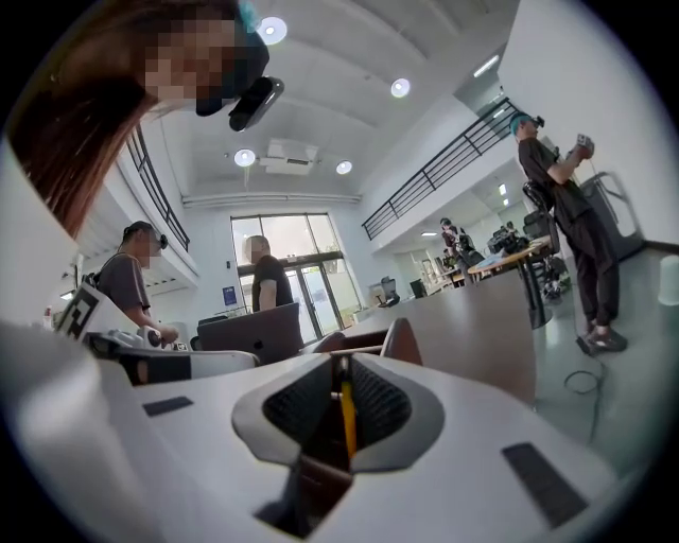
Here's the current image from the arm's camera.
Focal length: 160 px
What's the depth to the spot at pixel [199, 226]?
approximately 289 cm
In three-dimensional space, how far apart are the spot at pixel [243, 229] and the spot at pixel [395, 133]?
approximately 467 cm
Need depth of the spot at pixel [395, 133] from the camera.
approximately 337 cm
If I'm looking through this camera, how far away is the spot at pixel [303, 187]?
approximately 424 cm
